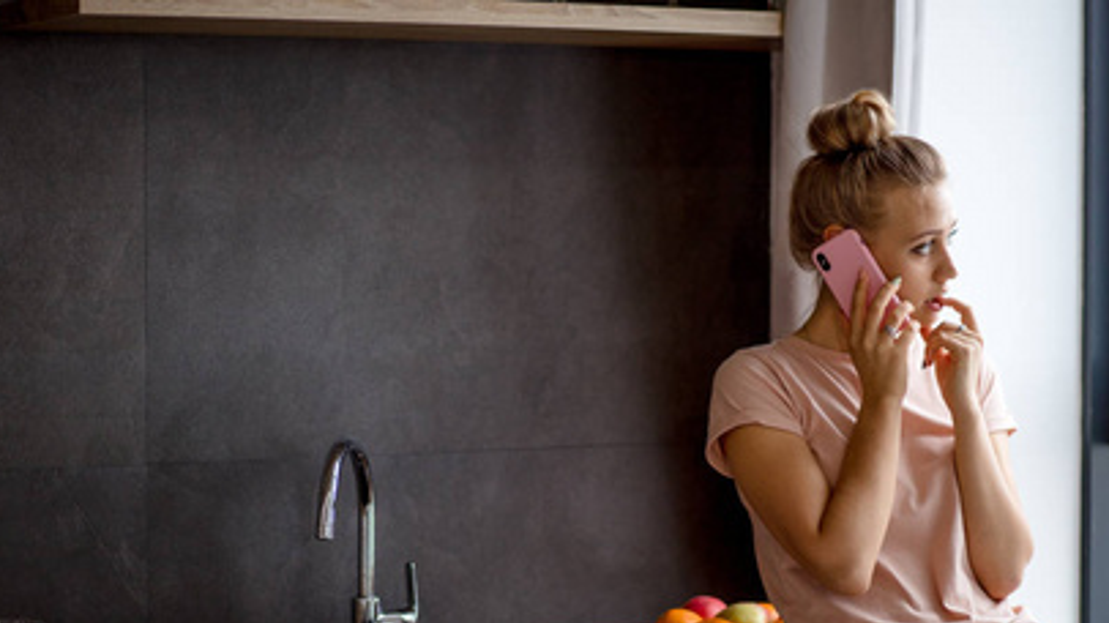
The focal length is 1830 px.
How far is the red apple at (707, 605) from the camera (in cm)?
266.8
